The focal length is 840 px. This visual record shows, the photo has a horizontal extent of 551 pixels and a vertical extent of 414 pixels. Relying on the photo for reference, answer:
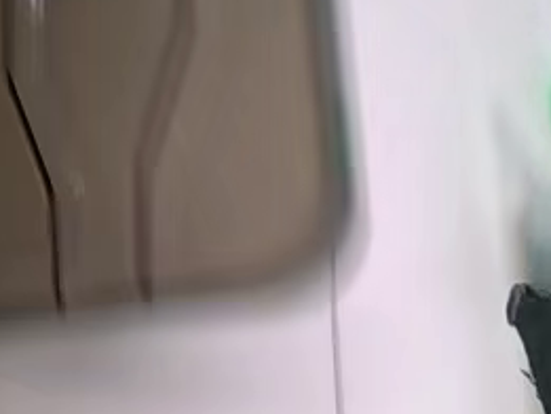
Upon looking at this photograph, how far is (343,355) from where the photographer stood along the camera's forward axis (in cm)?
32.0

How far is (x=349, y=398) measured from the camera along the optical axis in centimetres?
31.8

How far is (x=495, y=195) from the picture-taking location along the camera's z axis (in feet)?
1.618

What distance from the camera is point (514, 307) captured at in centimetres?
11.0
